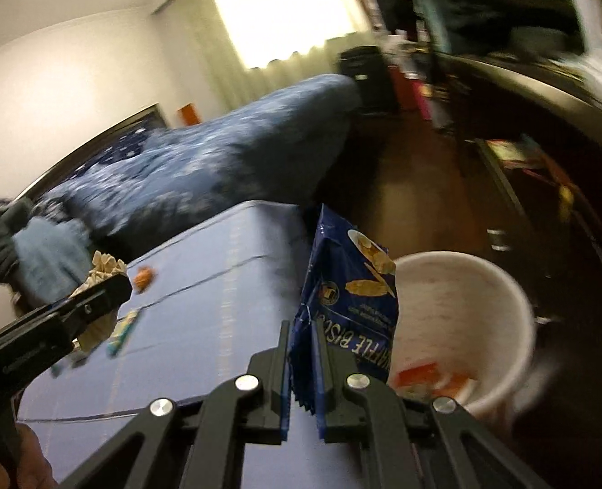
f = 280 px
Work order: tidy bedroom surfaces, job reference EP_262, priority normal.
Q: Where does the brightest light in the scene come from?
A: The window at the back
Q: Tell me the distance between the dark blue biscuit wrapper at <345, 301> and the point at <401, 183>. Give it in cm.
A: 140.0 centimeters
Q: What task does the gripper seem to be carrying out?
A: It seems to be clearing up litter by dropping it into a bin.
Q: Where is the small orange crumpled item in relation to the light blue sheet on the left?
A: The small orange item is lying on top of the light blue sheet.
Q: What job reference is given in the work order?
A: The job reference is EP_262.
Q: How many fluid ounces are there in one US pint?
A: 16 fluid ounces
